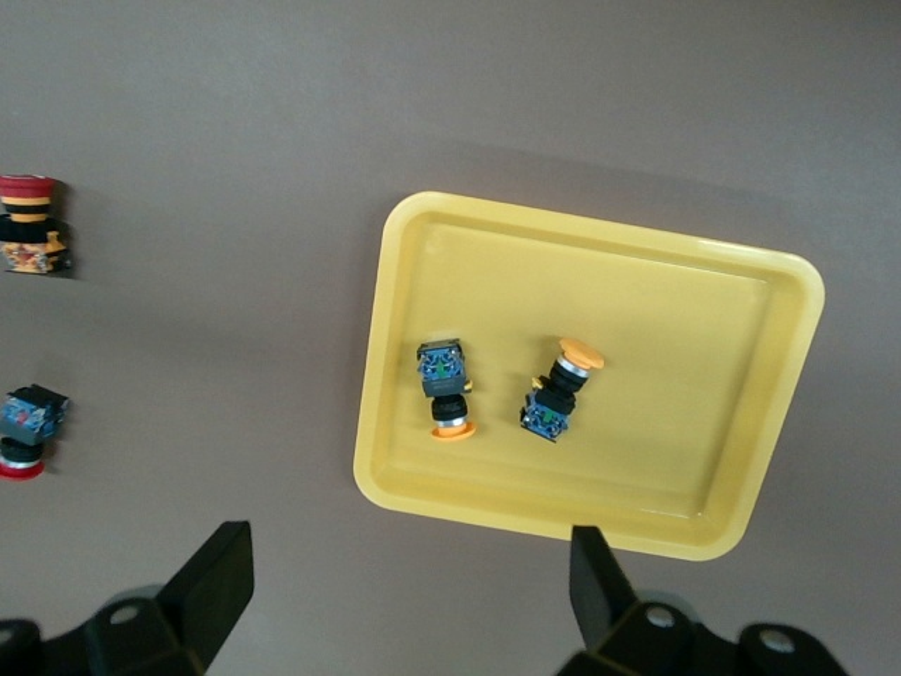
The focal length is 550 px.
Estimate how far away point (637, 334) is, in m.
0.44
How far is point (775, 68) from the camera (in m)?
0.39
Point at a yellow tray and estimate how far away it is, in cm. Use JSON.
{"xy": [701, 324], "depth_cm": 43.8}
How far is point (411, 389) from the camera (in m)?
0.46
